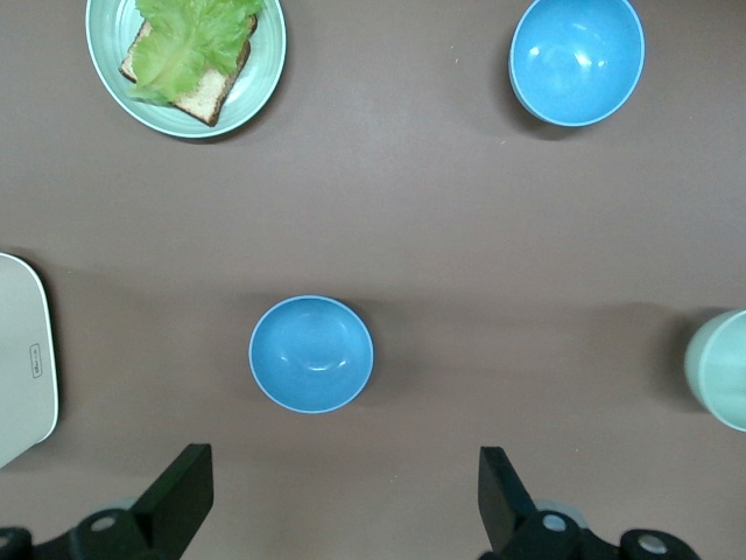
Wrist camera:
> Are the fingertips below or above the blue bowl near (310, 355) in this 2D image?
Below
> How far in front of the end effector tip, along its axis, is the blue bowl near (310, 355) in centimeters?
36.6 centimeters
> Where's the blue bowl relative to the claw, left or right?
Left
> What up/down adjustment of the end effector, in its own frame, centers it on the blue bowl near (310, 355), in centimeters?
5.3 centimeters down
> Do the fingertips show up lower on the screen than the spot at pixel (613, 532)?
No
